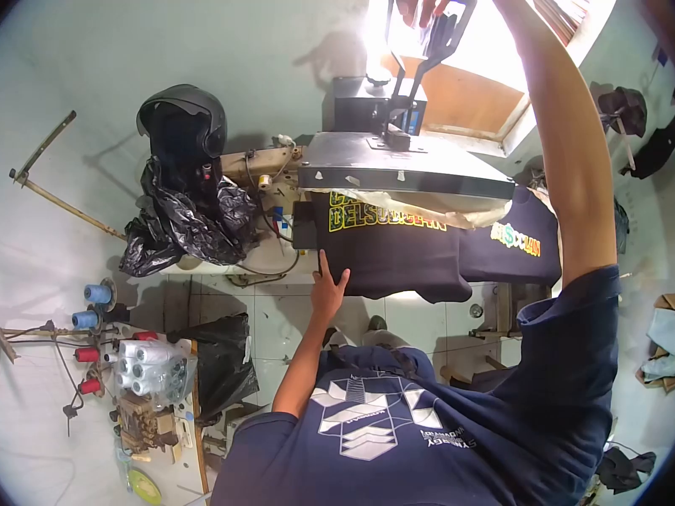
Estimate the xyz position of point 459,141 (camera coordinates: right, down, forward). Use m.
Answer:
(0.552, -0.501, 0.993)

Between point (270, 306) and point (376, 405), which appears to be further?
point (270, 306)

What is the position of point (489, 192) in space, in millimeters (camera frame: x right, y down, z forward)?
(264, -104, 384)

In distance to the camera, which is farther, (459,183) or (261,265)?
(261,265)

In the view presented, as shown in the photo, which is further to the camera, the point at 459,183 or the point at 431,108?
the point at 431,108

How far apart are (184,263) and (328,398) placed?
0.56 metres

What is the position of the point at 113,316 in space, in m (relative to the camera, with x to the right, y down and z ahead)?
(-0.805, 0.233, 0.649)

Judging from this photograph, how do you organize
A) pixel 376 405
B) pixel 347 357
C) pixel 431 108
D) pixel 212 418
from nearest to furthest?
pixel 376 405 → pixel 347 357 → pixel 212 418 → pixel 431 108

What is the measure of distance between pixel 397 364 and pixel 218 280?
4.755 feet

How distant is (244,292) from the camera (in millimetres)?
1581

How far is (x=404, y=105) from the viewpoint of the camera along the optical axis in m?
0.44

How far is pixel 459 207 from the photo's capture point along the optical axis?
1.342 feet

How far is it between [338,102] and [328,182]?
414 millimetres

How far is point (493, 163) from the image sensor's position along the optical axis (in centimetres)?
98.9

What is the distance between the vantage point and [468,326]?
1.54 meters

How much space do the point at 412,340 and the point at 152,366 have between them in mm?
1428

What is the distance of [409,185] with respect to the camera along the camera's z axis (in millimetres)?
380

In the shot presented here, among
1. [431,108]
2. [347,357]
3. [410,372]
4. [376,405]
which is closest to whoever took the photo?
[376,405]

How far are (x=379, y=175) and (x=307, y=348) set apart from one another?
1.217 feet

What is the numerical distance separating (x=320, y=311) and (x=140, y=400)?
2.400 feet

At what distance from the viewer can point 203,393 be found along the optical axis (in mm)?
840

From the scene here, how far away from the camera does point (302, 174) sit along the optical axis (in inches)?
14.85

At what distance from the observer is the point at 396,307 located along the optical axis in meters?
1.58
